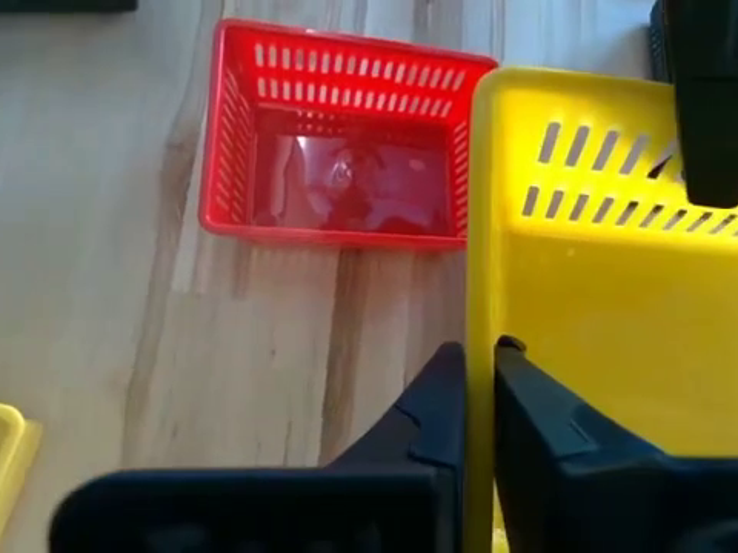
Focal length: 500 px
### Tell me which of the spot at pixel x=555, y=272 and the spot at pixel x=140, y=372 is more distant from the lens. Tell me briefly.
The spot at pixel x=140, y=372 sits farther back.

### Now find how far the spot at pixel x=140, y=372 is from the spot at pixel x=20, y=198. Tell me briefly.
Approximately 0.112 m.

### Which is nearer to the camera, would you say: the spot at pixel x=634, y=166 or the spot at pixel x=598, y=420? Tell me briefly.
The closer one is the spot at pixel x=598, y=420.

### How far apart are the spot at pixel x=119, y=280 and the spot at pixel x=704, y=209 in real space, point to point? Tell me briefly.
Somewhere around 0.273 m.

### Need the farther of the spot at pixel x=20, y=198 and the spot at pixel x=704, y=209 from the camera. Tell me briefly.
That would be the spot at pixel x=20, y=198.

